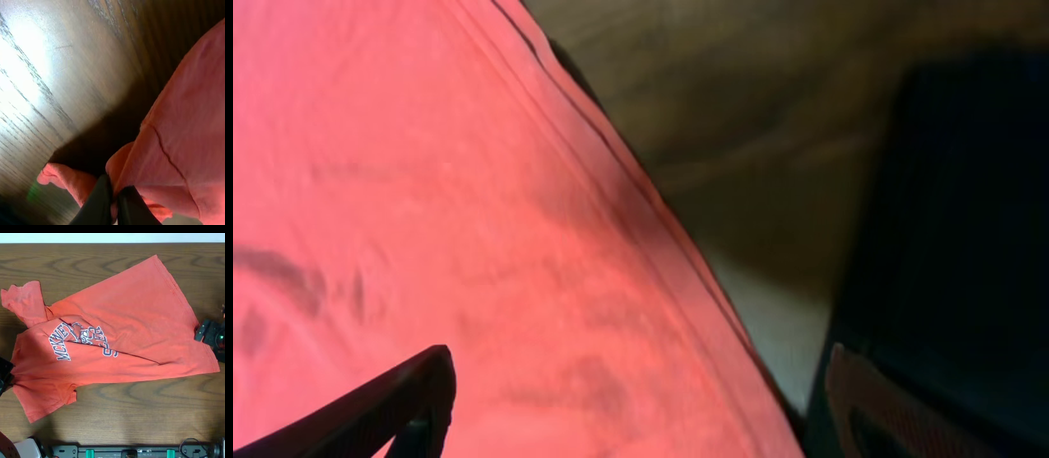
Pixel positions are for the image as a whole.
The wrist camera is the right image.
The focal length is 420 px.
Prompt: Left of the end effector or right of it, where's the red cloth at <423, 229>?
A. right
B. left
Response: B

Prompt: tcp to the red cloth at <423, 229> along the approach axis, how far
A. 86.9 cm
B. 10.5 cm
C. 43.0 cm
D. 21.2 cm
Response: B

